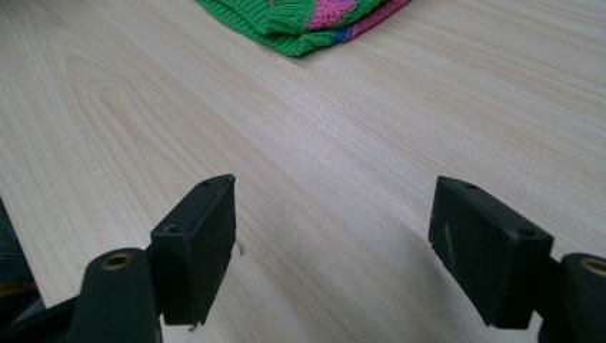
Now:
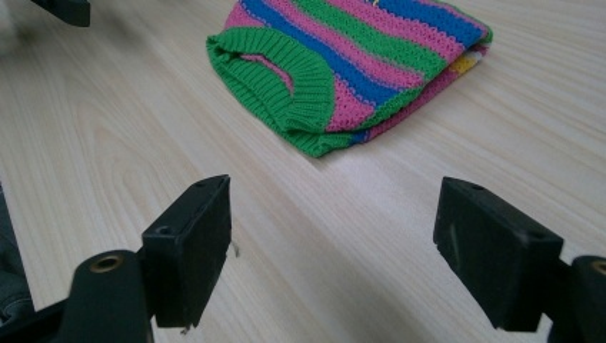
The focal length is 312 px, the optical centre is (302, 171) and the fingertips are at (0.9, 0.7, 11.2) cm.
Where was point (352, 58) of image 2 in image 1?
out of view
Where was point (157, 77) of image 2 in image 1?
[129, 6]
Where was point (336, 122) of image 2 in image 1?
[318, 17]
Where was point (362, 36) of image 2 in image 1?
out of view
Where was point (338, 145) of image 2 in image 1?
[320, 42]
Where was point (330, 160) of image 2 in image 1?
[313, 59]
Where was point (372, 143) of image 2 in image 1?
[354, 41]
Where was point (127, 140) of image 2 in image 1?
[103, 64]
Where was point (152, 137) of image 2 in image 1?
[129, 59]
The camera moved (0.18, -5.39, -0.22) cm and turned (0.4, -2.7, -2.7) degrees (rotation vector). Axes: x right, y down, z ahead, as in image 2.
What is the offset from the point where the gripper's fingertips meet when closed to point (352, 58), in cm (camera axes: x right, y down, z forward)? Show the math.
Match in image 1: out of view, so can't triangulate
Depth by eye ≈ 18.9 cm
Right of the camera = (x - centre x) · depth / focal length = (352 - 302) · 18.9 / 312 = 3.0 cm
Down from the camera = (y - centre y) · depth / focal length = (58 - 171) · 18.9 / 312 = -6.8 cm
From the fingertips = (right, down, depth) - fingertips = (3.0, -6.8, 18.9) - (0.9, 0.7, 11.2) = (2.1, -7.5, 7.7) cm
Would the fingertips close on that exact spot? no
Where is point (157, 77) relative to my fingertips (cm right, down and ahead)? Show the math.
Match in image 1: (129, 6)
Lens distortion: small
With the camera's turn undone = (129, 6) rotated by (-0.4, 2.7, 2.7) degrees = (156, 5)
Parallax in y = 5 - 77 = -72 px
Pixels from centre = 5 - 171 = -166 px
Depth = (focal length · move down - pixels from centre · move ahead) / parallax = (312 · (-5.39) - (-166) · (-0.22)) / (-72) = (-1681.68 - 36.52) / (-72) = -1718.2 / (-72) = 23.9 cm
Right of the camera = (x - centre x) · depth / focal length = (157 - 302) · 23.9 / 312 = -11.1 cm
Down from the camera = (y - centre y) · depth / focal length = (77 - 171) · 23.9 / 312 = -7.2 cm
From the fingertips = (right, down, depth) - fingertips = (-11.1, -7.2, 23.9) - (0.9, 0.7, 11.2) = (-12.0, -7.9, 12.7) cm
Would the fingertips close on that exact spot? no
